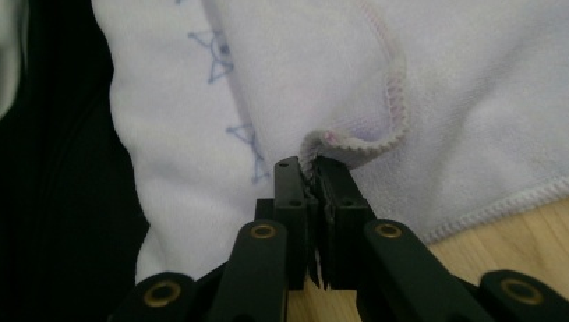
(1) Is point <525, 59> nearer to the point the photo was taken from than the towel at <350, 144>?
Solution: no
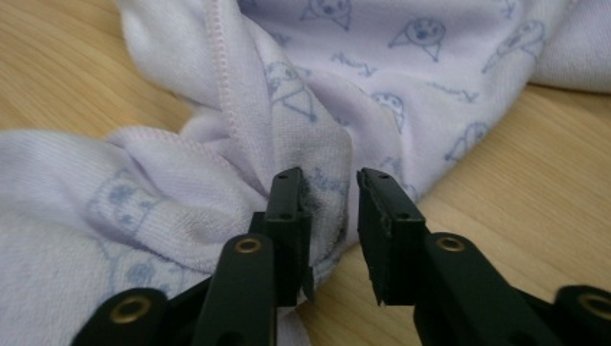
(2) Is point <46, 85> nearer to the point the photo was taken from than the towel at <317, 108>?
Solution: no
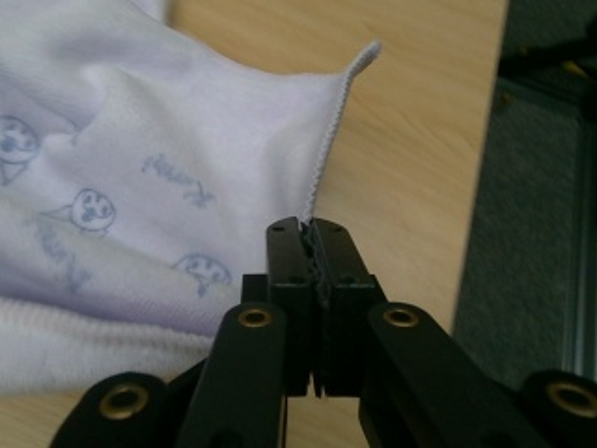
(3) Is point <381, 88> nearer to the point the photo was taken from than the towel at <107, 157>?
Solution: no
